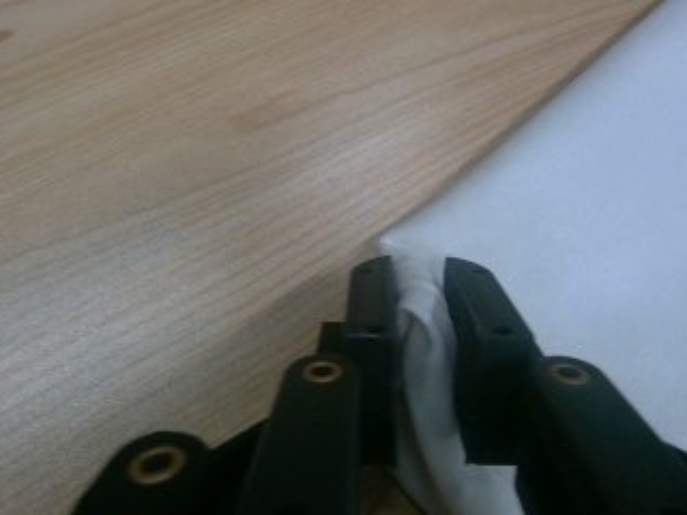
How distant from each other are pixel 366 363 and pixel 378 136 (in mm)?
79

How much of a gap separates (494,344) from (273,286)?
0.058 meters

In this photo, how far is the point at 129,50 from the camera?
13.0 centimetres

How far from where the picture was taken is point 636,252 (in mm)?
112

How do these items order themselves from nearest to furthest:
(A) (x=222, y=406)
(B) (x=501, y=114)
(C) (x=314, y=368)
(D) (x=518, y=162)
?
(C) (x=314, y=368), (A) (x=222, y=406), (D) (x=518, y=162), (B) (x=501, y=114)

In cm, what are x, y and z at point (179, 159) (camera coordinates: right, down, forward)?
(-4.1, -2.5, 12.0)

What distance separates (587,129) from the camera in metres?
0.133

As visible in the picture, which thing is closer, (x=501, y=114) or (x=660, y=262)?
(x=660, y=262)

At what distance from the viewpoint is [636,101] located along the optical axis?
0.145 m

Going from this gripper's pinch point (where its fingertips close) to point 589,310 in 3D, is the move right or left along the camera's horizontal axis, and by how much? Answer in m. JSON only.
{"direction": "right", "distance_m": 0.038}

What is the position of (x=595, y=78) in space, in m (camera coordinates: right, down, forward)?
(0.084, -0.060, 0.149)

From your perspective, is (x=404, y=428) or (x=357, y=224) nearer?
(x=404, y=428)

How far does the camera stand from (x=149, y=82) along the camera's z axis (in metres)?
0.127

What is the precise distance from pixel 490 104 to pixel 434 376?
0.316 ft

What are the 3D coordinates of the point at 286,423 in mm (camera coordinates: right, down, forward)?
(-7, 21, 59)

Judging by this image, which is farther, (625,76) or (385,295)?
(625,76)

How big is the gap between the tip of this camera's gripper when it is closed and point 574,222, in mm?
45

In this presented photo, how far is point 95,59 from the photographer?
128 mm

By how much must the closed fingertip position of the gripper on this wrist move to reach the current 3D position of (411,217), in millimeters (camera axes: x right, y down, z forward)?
(1, -18, 5)

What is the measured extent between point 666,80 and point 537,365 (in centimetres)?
14.2

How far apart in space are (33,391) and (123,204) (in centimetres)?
4.4

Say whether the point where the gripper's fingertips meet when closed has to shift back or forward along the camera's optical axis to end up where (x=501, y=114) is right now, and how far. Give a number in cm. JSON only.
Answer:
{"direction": "forward", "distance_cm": 2.9}

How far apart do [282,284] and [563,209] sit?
0.239ft

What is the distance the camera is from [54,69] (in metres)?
0.125

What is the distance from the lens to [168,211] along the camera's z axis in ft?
0.376

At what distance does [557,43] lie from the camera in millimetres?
158

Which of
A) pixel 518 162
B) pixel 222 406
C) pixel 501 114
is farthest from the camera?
pixel 501 114
